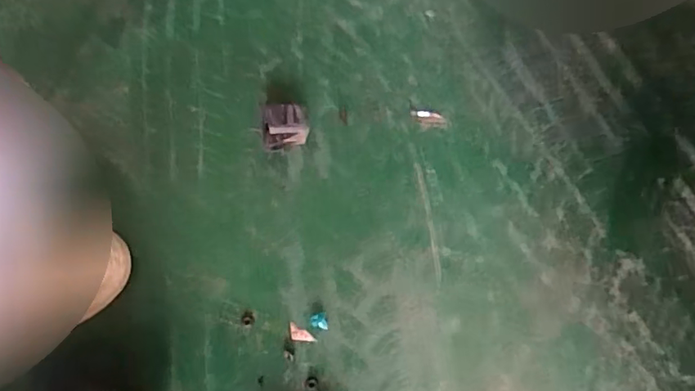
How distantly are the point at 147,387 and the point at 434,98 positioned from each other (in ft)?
1.507

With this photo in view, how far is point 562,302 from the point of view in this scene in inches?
23.58

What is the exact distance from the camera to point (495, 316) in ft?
1.941

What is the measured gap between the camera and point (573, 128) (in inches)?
27.03

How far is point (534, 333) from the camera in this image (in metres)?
0.585

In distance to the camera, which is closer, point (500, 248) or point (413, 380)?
point (413, 380)

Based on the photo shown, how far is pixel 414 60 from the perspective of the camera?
0.712 metres

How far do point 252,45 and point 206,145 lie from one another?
0.499 ft

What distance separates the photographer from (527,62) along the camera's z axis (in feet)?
2.351

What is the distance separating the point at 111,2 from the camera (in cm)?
74.9

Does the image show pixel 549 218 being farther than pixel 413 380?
Yes

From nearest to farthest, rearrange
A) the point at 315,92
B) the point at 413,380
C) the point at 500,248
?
1. the point at 413,380
2. the point at 500,248
3. the point at 315,92

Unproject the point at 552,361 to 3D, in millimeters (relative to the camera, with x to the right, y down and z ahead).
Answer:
(212, 172, 575)

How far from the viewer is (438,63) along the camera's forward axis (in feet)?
2.319

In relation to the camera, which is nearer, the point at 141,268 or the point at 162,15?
the point at 141,268

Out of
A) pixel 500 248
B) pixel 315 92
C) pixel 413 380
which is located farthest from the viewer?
pixel 315 92

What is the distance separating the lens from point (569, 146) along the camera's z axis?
67.6 cm

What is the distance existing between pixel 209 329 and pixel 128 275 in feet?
0.354

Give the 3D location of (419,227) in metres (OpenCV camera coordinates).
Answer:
(0.083, 0.037, 0.634)

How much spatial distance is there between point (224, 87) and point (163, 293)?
0.879 ft

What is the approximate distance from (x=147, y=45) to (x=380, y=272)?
1.389 feet

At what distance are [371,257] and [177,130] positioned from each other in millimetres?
281

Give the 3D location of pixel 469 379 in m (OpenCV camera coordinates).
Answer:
(0.125, 0.189, 0.568)
